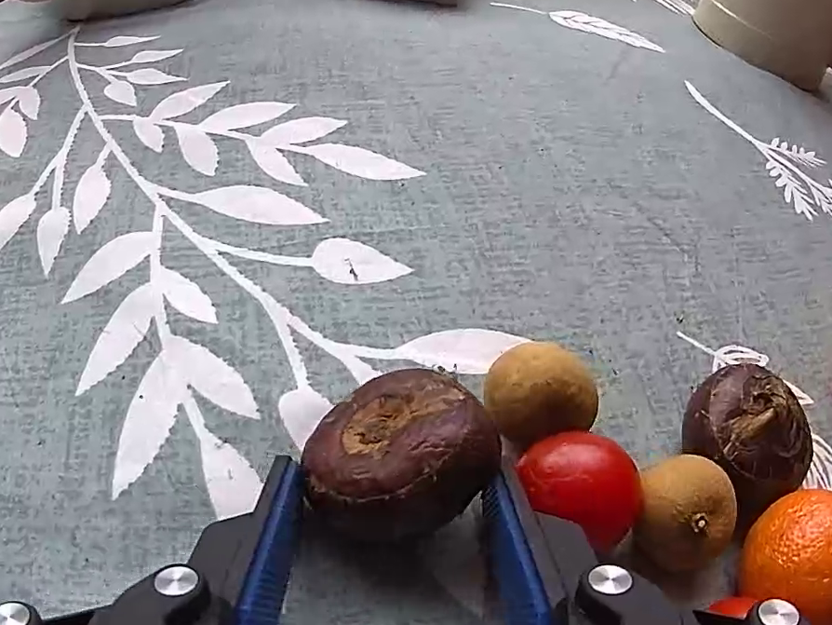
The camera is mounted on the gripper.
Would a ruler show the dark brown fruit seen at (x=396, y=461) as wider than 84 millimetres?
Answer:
No.
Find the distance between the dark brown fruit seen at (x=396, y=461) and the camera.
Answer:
103 millimetres.
